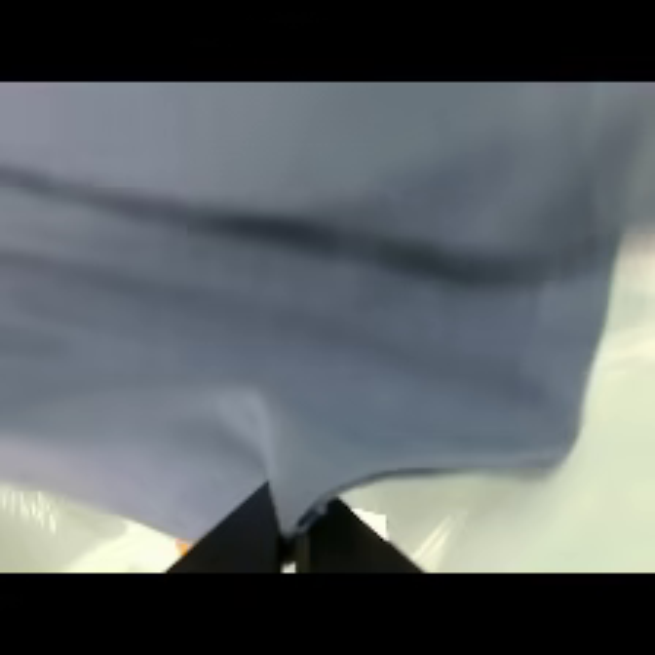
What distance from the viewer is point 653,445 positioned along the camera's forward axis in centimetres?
20.4

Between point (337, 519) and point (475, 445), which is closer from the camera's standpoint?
point (337, 519)

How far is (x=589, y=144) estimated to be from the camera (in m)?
0.19

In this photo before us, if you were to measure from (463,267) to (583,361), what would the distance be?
0.05m

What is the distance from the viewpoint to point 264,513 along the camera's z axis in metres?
0.16

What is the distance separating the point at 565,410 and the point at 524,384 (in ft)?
0.05

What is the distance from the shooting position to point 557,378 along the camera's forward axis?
0.717 ft

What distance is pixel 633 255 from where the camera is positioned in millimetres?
191

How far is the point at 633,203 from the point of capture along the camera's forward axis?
18.7 cm

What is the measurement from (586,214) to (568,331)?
0.121ft

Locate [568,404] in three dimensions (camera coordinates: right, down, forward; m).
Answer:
(0.093, 0.013, 0.219)

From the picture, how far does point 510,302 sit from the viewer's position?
219 mm

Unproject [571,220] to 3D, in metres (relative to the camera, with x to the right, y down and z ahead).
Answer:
(0.085, -0.042, 0.198)

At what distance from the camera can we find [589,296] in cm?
20.4

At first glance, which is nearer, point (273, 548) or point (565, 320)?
point (273, 548)

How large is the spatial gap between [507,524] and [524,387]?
56 millimetres

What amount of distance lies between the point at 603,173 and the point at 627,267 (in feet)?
0.09

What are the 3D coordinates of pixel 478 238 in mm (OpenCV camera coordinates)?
(62, -40, 214)

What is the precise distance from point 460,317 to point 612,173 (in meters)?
0.07

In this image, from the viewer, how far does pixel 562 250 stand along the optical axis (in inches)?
8.00

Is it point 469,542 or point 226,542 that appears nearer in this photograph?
point 226,542
